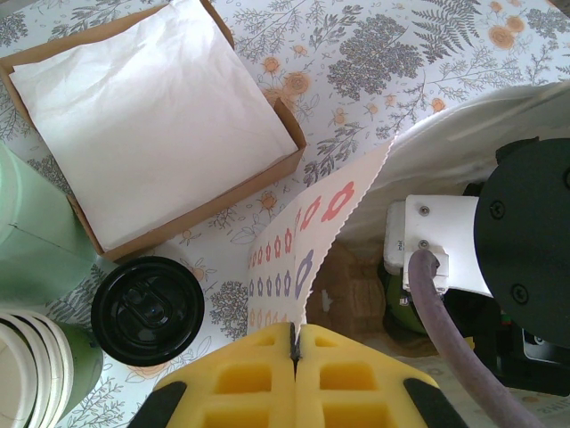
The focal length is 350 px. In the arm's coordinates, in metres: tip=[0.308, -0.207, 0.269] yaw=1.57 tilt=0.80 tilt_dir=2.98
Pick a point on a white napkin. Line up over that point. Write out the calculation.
White napkin: at (153, 119)
Spot straight below the gripper: (249, 336)
Offset right in the image ≈ -0.099 m
Offset up in the image ≈ 0.196 m
Image right, in the arm's axes = (cos(yaw), sin(yaw)) = (cos(1.57), sin(1.57)) = (0.001, 1.000)
Image up, in the arm's axes = (-sin(yaw), cos(yaw)) = (-1.000, 0.001)
Move = offset right × image right + offset up × image up = -0.099 × (0.001, 1.000) + 0.196 × (-1.000, 0.001) = (-0.196, -0.099) m
New position = tip + move = (0.308, -0.207) + (-0.196, -0.099) = (0.112, -0.306) m
Distance to move = √((-0.196)² + (-0.099)²) = 0.220 m
Lined up to begin with (within 0.02 m)? 0.220 ≥ 0.02, so no
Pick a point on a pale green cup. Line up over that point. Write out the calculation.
Pale green cup: at (46, 249)
Spot straight below the gripper: (249, 336)
Offset right in the image ≈ -0.148 m
Offset up in the image ≈ 0.058 m
Image right, in the arm's axes = (cos(yaw), sin(yaw)) = (cos(1.57), sin(1.57)) = (0.001, 1.000)
Image up, in the arm's axes = (-sin(yaw), cos(yaw)) = (-1.000, 0.001)
Move = offset right × image right + offset up × image up = -0.148 × (0.001, 1.000) + 0.058 × (-1.000, 0.001) = (-0.058, -0.148) m
New position = tip + move = (0.308, -0.207) + (-0.058, -0.148) = (0.250, -0.355) m
Distance to move = √((-0.058)² + (-0.148)²) = 0.159 m
Lined up to begin with (within 0.02 m)? 0.159 ≥ 0.02, so no
